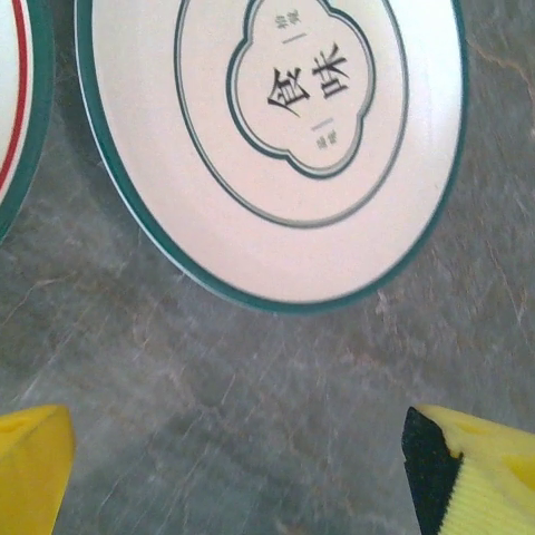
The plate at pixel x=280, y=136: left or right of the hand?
right
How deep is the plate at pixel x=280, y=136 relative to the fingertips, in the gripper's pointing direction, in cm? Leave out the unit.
11.1
